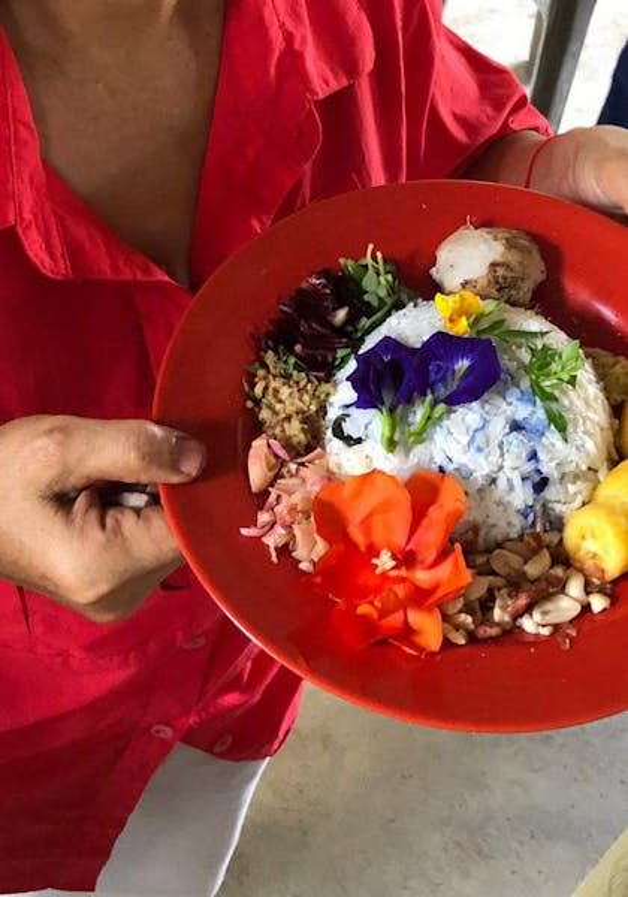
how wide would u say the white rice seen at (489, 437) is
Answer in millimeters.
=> 122 millimeters
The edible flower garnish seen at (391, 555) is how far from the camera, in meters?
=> 0.685 meters
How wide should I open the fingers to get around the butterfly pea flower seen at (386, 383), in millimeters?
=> 29 millimeters
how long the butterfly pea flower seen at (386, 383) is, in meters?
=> 0.048 meters
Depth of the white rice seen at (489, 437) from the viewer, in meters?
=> 0.732 meters
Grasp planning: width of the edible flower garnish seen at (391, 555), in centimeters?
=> 6.6 centimeters
